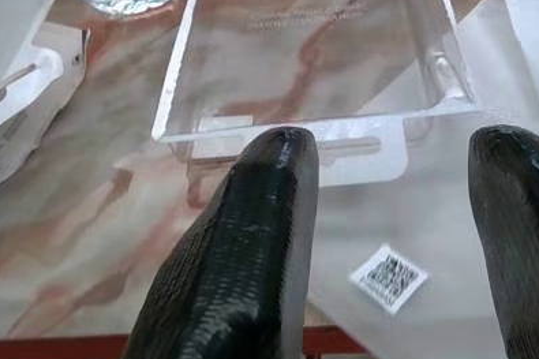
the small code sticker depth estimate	14.8 cm.
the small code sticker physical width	1.5 cm.
